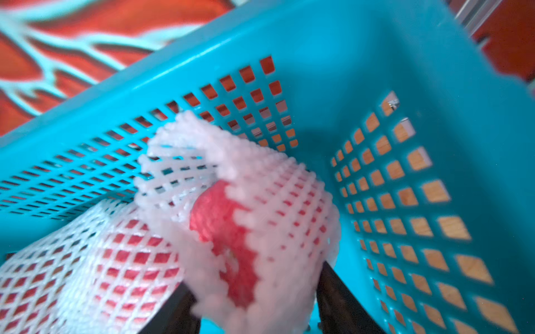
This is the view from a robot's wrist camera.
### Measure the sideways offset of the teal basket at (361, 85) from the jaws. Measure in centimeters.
4.8 cm right

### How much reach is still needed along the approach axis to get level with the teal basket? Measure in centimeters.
approximately 3.7 cm

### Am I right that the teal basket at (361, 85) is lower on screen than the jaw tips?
no

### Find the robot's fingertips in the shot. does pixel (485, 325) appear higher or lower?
lower

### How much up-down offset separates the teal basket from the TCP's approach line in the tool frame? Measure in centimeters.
7.8 cm up

